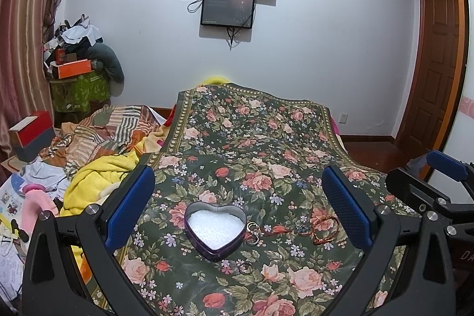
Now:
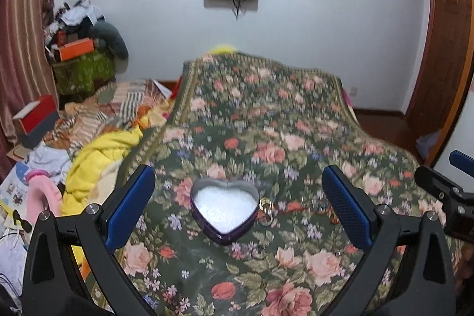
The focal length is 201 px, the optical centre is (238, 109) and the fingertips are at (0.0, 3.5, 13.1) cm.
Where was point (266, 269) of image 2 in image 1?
[252, 283]
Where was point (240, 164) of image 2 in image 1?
[229, 191]
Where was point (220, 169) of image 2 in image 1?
[211, 195]
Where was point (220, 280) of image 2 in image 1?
[211, 291]
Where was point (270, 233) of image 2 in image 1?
[257, 252]
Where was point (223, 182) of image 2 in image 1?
[214, 207]
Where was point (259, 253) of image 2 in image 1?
[246, 269]
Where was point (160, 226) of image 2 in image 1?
[156, 243]
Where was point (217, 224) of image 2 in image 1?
[208, 242]
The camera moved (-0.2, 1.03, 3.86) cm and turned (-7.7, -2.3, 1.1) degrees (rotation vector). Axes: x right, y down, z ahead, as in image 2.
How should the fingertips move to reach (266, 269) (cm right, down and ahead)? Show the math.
Same point in image 1: (252, 283)
Lens distortion: too large to triangulate
Depth ≈ 19.2 cm
Right of the camera ≈ 3.5 cm
Down from the camera ≈ 20.2 cm
Offset = (right, down, depth) − fingertips = (3.5, 20.2, 19.2) − (0.0, 3.5, 13.1) = (3.5, 16.7, 6.1) cm
Between the fingers? no
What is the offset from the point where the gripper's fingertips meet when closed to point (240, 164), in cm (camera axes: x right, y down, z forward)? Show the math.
Same point in image 1: (229, 191)
Lens distortion: small
With the camera's turn undone = (229, 191) rotated by (7.7, 2.3, -1.1) degrees = (239, 161)
Parallax in y = 161 − 164 = -3 px, too small to triangulate
Depth ≈ 35.4 cm
Right of the camera = (x − centre x) × depth ÷ focal length = (240 − 238) × 35.4 ÷ 201 = 0.4 cm
Down from the camera = (y − centre y) × depth ÷ focal length = (164 − 109) × 35.4 ÷ 201 = 9.7 cm
Offset = (right, down, depth) − fingertips = (0.4, 9.7, 35.4) − (0.0, 3.5, 13.1) = (0.4, 6.2, 22.3) cm
Between the fingers? no
